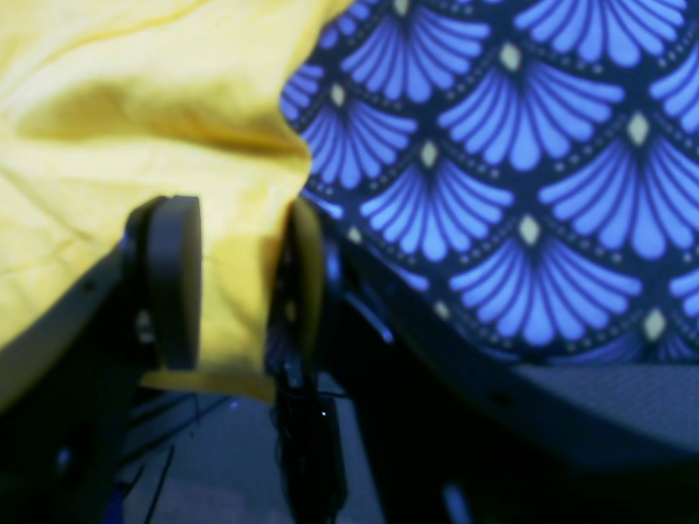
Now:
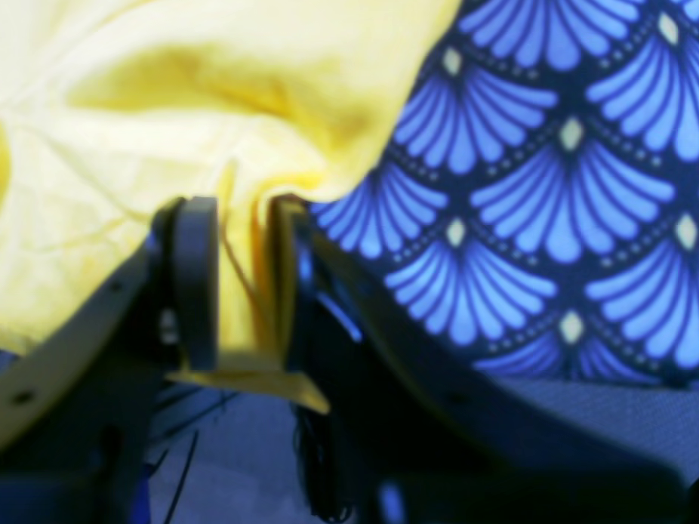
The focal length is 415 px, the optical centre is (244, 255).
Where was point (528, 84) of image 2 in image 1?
[396, 113]
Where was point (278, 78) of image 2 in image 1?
[194, 112]
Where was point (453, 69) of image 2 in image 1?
[339, 101]
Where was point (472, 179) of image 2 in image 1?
[359, 194]
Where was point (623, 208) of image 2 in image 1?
[475, 213]
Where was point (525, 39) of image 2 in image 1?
[391, 76]
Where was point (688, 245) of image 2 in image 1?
[526, 242]
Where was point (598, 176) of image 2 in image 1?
[454, 188]
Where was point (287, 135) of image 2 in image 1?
[206, 161]
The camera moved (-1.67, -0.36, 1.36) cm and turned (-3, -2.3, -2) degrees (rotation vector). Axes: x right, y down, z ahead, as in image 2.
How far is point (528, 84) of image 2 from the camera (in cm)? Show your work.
Match in image 1: (396, 113)
Lens distortion: small
Corrected for the turn = (396, 113) rotated by (3, 2.3, 2) degrees = (424, 92)
Parallax in x = 424 - 528 = -104 px
Pixels from centre = 424 - 244 = 180 px
Depth = (focal length * move right - pixels from centre * move ahead) / parallax = (415 * (-1.67) - 180 * 1.36) / (-104) = (-693.05 - 244.8) / (-104) = -937.85 / (-104) = 9.0 cm
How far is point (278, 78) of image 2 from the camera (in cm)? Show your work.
Match in image 1: (194, 112)
Lens distortion: small
Corrected for the turn = (194, 112) rotated by (3, 2.3, 2) degrees = (215, 86)
Parallax in x = 215 - 278 = -63 px
Pixels from centre = 215 - 244 = -29 px
Depth = (focal length * move right - pixels from centre * move ahead) / parallax = (415 * (-1.67) - (-29) * 1.36) / (-63) = (-693.05 - (-39.44)) / (-63) = -653.61 / (-63) = 10.4 cm
